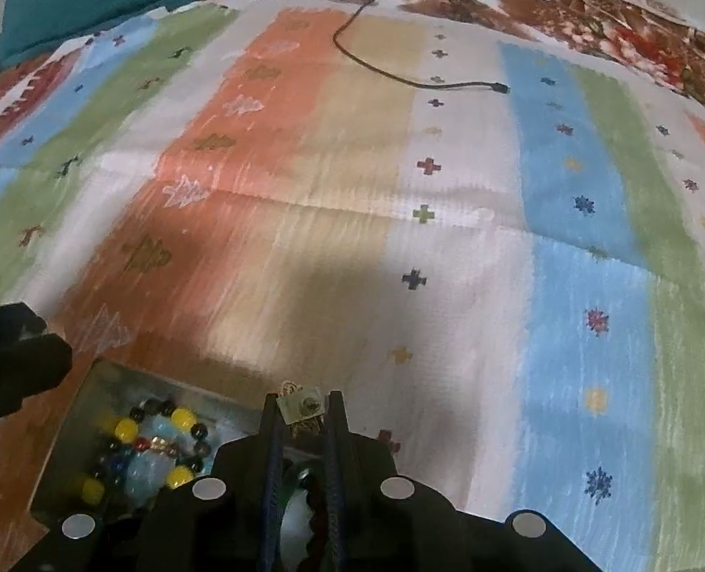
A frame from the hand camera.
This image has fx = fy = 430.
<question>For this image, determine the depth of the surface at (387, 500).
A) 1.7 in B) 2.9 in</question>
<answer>B</answer>
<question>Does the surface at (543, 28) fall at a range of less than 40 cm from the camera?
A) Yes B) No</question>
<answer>B</answer>
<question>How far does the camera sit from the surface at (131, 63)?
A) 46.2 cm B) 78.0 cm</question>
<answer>A</answer>
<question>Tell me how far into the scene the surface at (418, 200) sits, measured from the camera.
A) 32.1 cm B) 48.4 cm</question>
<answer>A</answer>
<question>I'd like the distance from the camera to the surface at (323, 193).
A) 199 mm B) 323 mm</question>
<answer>B</answer>
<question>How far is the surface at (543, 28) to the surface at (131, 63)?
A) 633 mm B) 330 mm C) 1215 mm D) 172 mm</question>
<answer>A</answer>
